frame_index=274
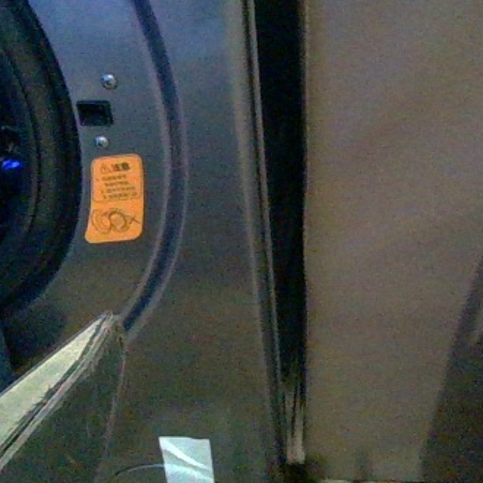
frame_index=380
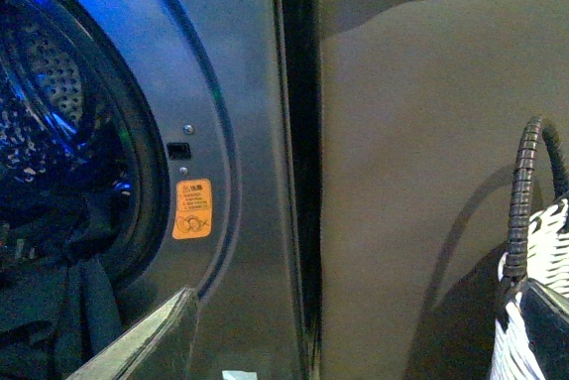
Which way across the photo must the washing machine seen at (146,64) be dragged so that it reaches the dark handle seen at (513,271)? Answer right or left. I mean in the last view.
Right.
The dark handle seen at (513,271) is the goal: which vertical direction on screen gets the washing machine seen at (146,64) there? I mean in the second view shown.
Down.
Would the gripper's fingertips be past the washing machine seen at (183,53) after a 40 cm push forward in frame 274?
Yes.
